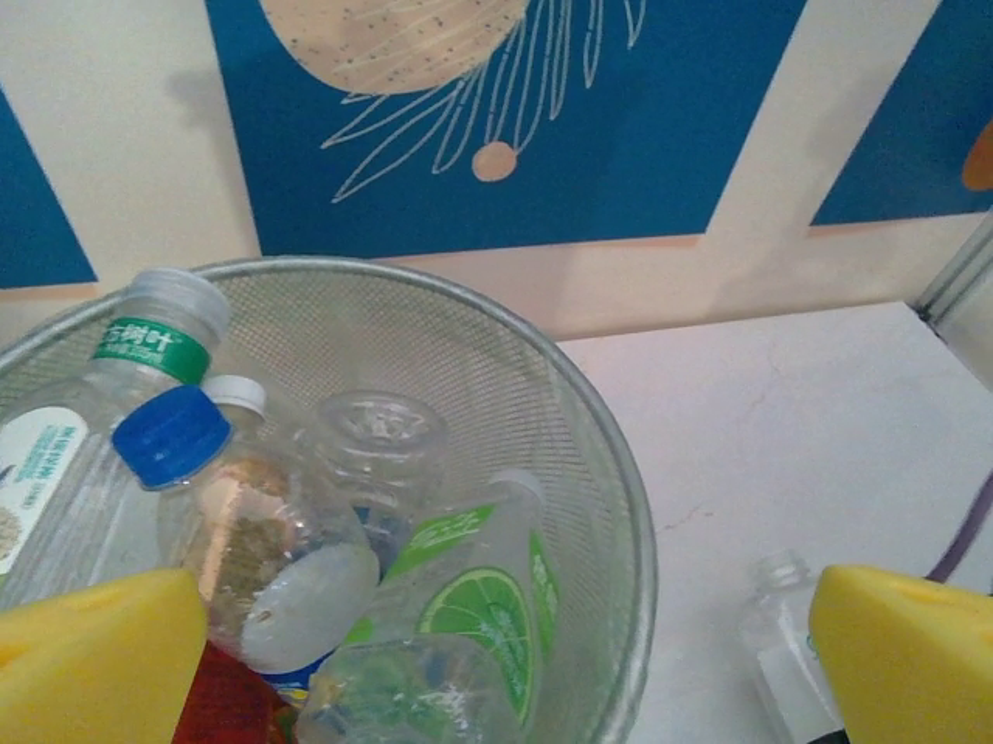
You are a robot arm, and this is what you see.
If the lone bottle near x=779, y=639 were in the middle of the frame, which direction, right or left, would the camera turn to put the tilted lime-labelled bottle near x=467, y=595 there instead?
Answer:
left
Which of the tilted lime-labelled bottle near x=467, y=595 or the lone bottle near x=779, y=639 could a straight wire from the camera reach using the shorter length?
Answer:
the tilted lime-labelled bottle
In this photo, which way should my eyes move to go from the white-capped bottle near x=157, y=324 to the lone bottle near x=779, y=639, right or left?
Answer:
right
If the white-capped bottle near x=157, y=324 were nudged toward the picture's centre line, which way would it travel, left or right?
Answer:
right
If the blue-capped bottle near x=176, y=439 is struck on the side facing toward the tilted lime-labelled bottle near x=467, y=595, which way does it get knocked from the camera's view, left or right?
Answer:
left
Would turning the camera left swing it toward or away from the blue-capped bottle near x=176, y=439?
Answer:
toward
